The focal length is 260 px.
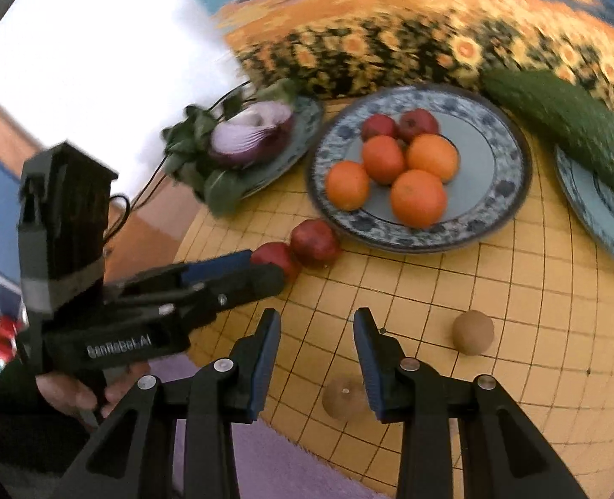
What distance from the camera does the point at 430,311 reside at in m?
0.14

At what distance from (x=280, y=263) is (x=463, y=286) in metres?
0.12

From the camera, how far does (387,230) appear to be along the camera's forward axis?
16.1 cm

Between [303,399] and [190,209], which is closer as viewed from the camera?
[303,399]

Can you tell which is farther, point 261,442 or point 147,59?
point 147,59

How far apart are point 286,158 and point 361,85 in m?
0.12

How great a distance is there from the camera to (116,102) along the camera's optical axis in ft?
0.96

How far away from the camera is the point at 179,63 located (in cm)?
29.2

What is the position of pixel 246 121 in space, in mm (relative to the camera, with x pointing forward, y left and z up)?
(225, 60, 122)

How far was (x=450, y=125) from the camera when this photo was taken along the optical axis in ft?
0.58

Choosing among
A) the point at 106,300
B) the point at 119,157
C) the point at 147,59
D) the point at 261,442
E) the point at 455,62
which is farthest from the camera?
the point at 119,157

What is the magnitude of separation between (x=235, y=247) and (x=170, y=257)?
0.11m

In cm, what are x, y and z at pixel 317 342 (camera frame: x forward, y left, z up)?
(16.0, -0.6, -5.9)

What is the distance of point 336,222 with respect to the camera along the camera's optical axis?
0.17 metres

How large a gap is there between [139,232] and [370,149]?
0.37m

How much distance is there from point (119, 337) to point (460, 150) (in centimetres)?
23.9

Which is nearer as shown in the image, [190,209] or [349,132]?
[349,132]

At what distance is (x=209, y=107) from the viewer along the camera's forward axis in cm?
37.3

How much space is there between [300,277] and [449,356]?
114 mm

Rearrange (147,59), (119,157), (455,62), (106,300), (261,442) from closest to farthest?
1. (106,300)
2. (261,442)
3. (455,62)
4. (147,59)
5. (119,157)

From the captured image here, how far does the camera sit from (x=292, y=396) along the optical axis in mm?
150

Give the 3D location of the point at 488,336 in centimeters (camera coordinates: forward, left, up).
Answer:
(10.1, -8.9, -4.3)

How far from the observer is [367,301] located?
0.517ft
